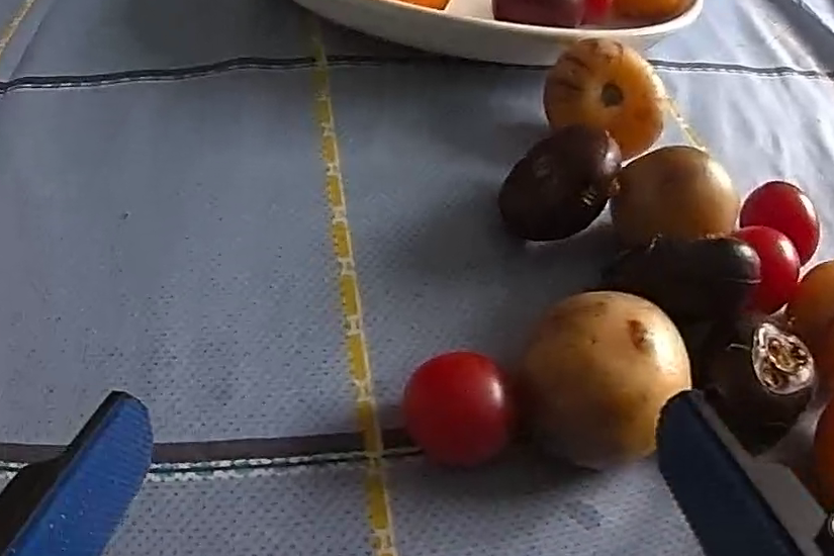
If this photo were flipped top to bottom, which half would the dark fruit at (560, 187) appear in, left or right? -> right
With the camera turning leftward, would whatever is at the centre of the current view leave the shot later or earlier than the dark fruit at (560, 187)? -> later
